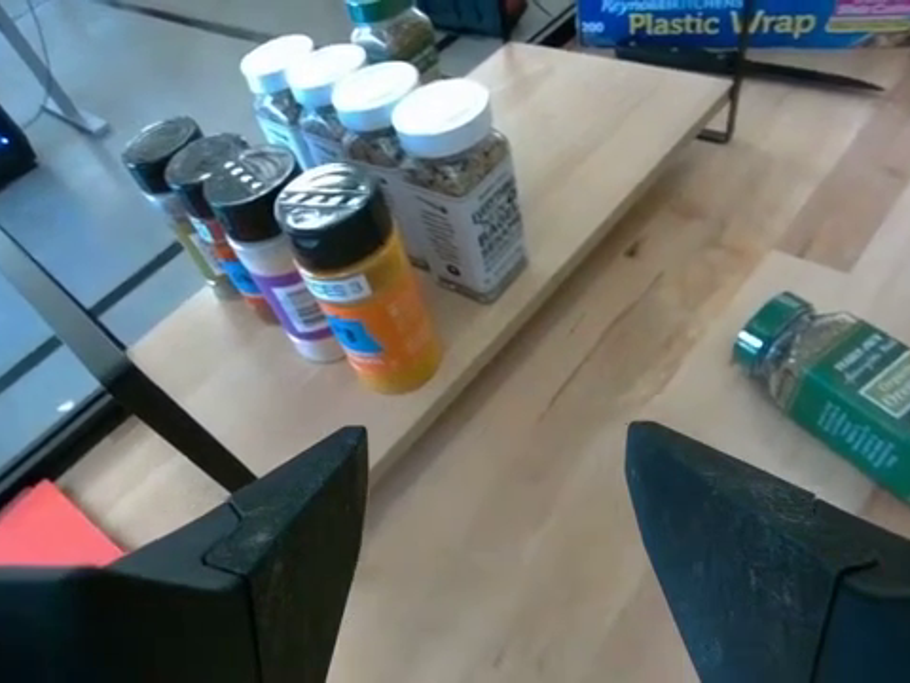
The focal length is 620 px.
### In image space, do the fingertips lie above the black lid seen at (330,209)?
No.

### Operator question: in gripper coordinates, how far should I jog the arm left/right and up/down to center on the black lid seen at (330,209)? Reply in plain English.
Go 5.1 centimetres left and 2.4 centimetres up.

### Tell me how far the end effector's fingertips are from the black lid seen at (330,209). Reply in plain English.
The gap is 15.6 centimetres.

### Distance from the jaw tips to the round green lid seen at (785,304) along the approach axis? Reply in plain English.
19.1 centimetres forward.

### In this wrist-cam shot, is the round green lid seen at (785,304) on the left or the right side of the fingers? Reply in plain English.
The round green lid seen at (785,304)? right.

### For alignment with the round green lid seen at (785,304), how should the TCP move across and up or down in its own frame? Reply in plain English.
Shift 16.0 centimetres right and 2.7 centimetres down.

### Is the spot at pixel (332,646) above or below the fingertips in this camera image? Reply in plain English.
The spot at pixel (332,646) appears below the fingertips in the camera image.

